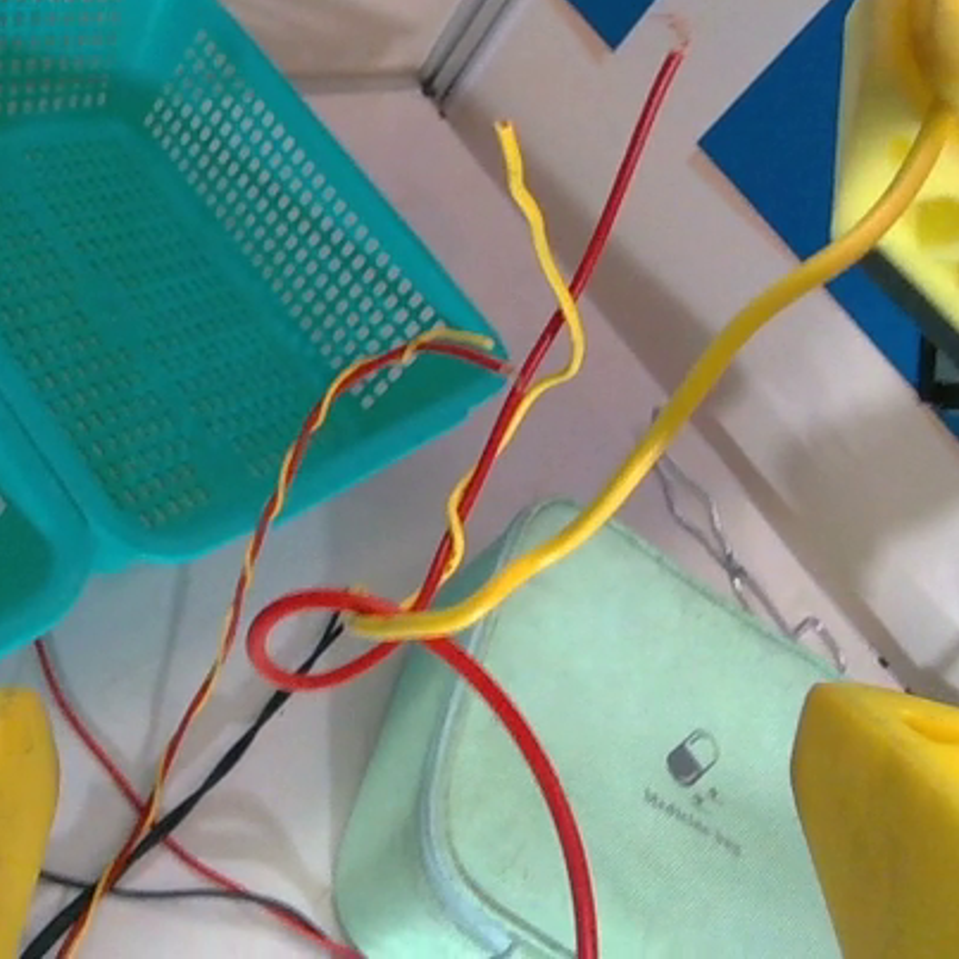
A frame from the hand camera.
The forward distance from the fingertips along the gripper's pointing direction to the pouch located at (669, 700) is twenty-eight centimetres.
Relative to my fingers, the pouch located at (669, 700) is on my right.
